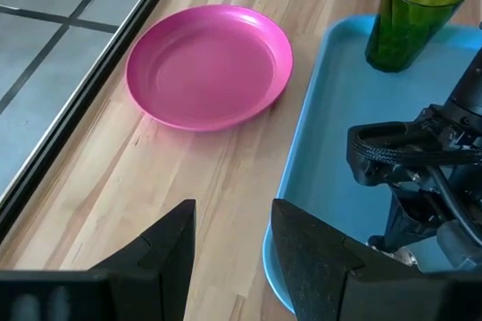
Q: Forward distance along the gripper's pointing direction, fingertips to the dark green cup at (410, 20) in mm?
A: 289 mm
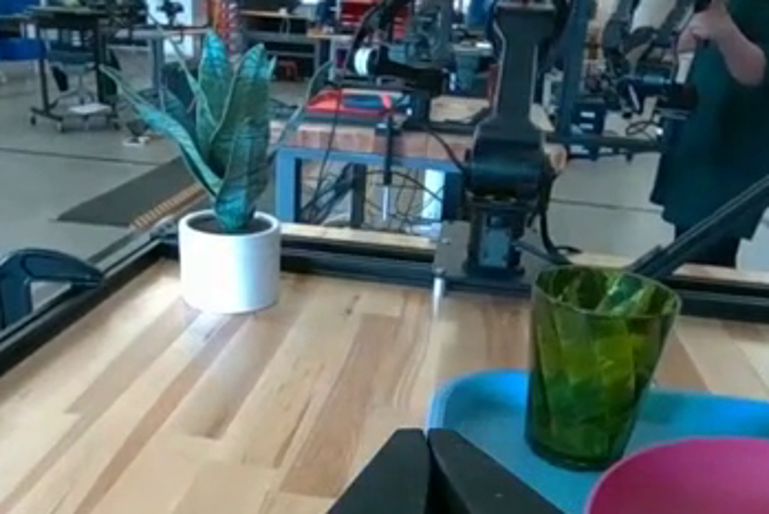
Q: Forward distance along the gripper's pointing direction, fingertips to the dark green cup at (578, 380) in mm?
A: 310 mm
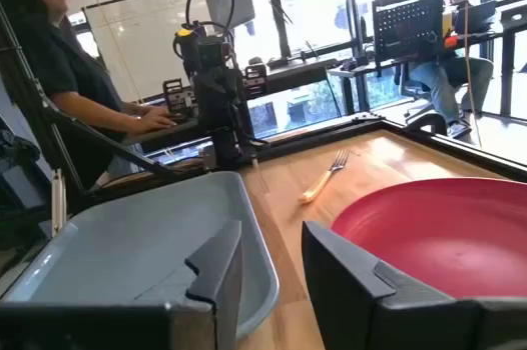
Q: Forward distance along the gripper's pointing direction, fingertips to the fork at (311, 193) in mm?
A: 389 mm
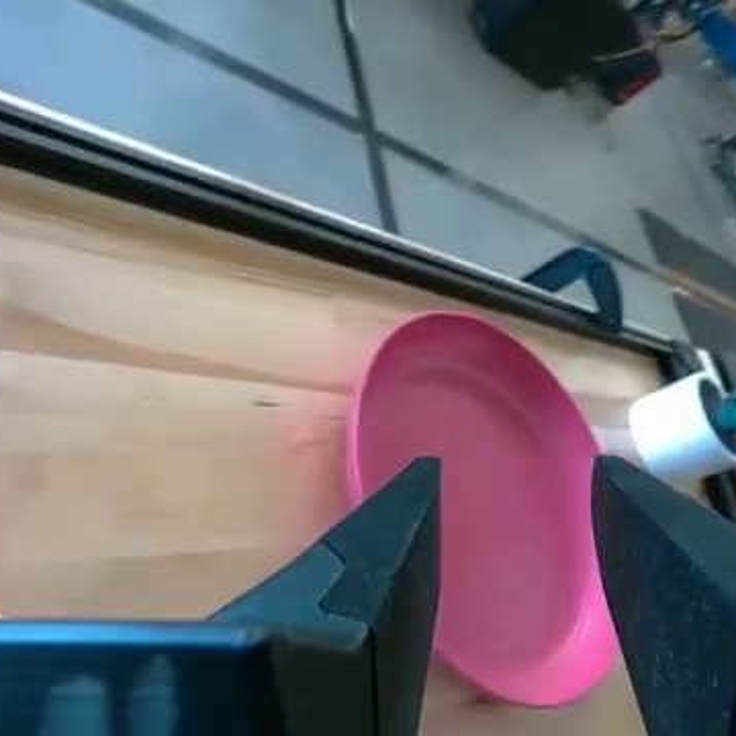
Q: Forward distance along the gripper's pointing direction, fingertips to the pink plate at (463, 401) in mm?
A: 336 mm
